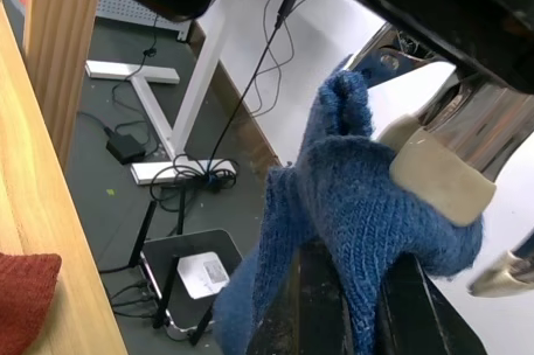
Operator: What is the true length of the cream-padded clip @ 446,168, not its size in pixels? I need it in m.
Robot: 0.020 m.
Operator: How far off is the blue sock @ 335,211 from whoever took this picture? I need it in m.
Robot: 0.080 m.
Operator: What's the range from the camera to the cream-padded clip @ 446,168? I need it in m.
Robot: 0.085 m.
